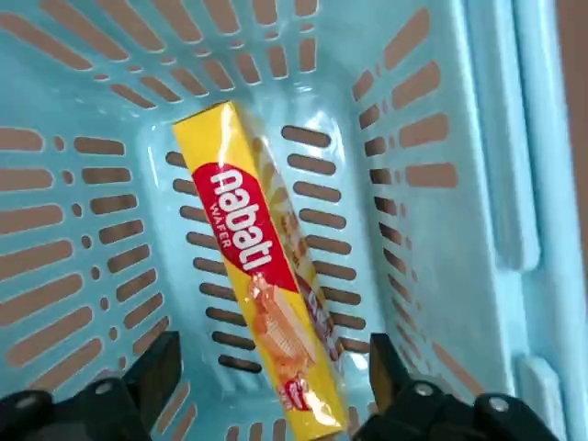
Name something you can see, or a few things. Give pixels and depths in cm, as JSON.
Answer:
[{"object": "yellow wafer box", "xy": [256, 304], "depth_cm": 19.8}]

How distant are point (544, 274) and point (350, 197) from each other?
179 millimetres

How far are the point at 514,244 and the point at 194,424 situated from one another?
0.886 feet

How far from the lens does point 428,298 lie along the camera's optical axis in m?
0.192

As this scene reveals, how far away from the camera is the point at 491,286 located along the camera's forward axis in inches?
5.03

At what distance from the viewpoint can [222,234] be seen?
0.192m

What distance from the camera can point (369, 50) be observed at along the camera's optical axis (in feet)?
0.619

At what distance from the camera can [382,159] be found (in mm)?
220

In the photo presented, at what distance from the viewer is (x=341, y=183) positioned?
282 mm

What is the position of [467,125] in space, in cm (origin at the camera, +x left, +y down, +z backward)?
(-5.8, -3.4, -12.0)

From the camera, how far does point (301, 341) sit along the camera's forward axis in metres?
0.201

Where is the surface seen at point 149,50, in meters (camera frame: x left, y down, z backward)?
(0.074, -0.089, -0.179)

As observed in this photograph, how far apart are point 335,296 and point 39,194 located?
21.4cm

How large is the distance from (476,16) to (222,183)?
13.1 cm

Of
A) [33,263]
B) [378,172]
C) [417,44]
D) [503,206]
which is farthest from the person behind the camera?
[378,172]

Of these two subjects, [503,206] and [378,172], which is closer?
[503,206]

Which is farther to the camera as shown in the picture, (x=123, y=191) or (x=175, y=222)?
(x=175, y=222)

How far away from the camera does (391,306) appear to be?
0.279m
